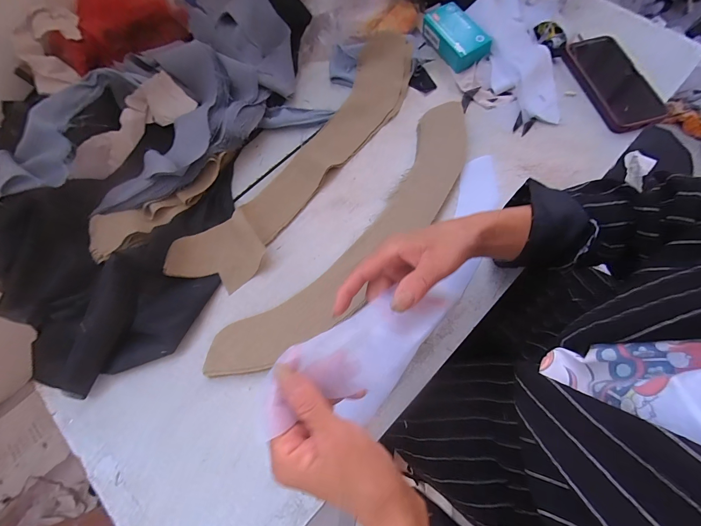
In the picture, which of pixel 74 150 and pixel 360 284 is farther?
pixel 74 150

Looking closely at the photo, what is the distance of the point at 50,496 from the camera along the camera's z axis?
2.284 ft

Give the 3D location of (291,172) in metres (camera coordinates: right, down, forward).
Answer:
(-0.080, -0.122, 0.423)

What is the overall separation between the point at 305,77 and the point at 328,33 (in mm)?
75

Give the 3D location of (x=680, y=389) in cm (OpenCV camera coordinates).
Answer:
(19.3, 7.4, 18.2)

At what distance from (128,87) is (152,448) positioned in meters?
0.46

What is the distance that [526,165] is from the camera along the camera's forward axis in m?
0.43

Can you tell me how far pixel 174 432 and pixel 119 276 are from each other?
180 mm

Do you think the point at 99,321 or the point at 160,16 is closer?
the point at 99,321

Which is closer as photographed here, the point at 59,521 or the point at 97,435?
the point at 97,435

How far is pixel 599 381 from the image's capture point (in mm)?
246

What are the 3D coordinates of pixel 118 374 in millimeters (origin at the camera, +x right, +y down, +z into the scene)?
(-266, 128, 356)

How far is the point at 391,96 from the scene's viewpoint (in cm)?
47.7

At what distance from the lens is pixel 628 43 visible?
1.601 ft

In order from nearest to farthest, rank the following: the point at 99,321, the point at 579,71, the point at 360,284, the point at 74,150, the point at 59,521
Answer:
the point at 360,284 → the point at 99,321 → the point at 74,150 → the point at 579,71 → the point at 59,521

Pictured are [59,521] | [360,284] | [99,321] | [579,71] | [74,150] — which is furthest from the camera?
[59,521]

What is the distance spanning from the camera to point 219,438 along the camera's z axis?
1.119 feet

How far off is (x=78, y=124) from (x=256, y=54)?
9.82 inches

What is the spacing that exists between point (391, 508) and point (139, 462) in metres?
0.29

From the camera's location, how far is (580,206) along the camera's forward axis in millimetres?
293

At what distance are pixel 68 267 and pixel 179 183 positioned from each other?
15.8 centimetres

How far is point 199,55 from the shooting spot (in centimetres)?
43.4

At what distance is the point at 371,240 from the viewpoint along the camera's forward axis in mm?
385
